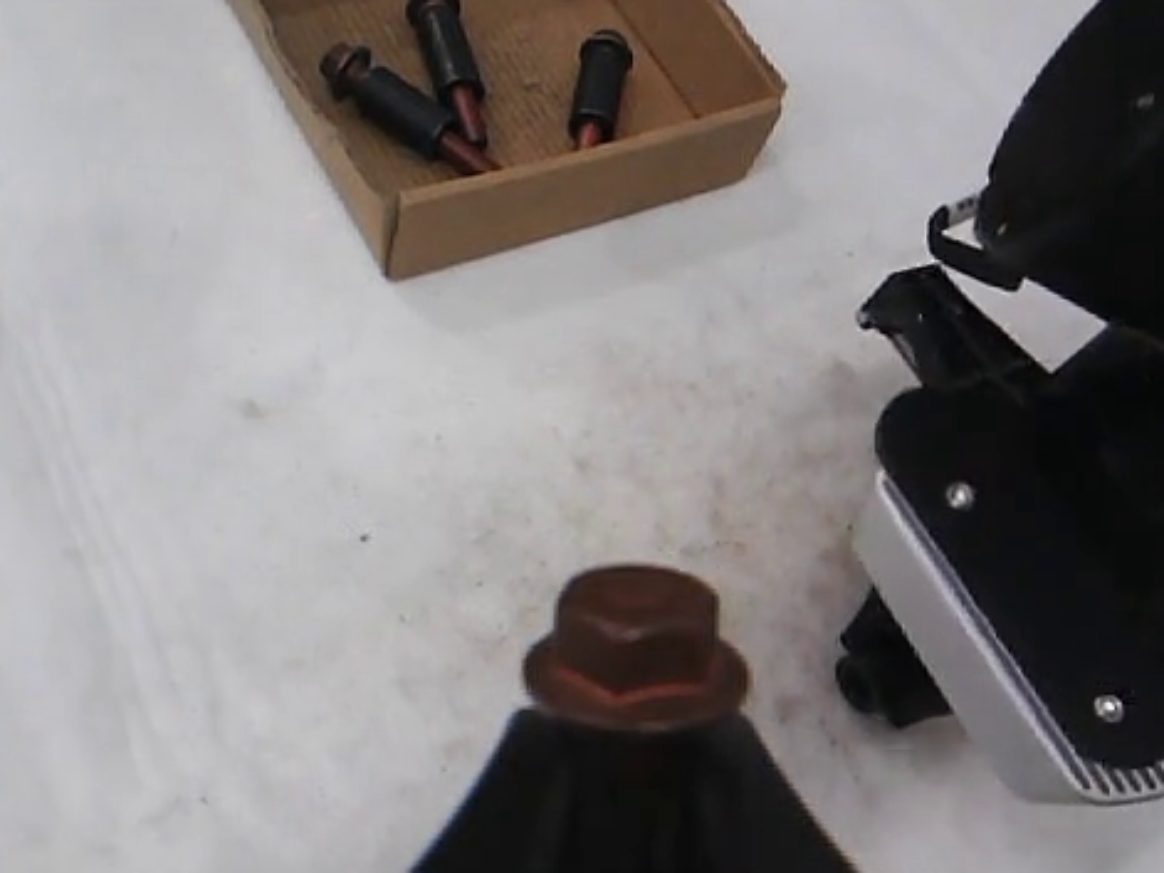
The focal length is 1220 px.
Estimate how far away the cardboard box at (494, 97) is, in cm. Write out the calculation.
True size ≈ 17.5 cm
Edge pixels: (285, 97), (779, 97)
Size in the image = 779 - 285 = 494 px
Distance = focal length × true size / size in the image = 1220 × 17.5 / 494 = 43.2 cm
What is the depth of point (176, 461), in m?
0.360
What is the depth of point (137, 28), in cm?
44.2
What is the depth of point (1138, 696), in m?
0.227
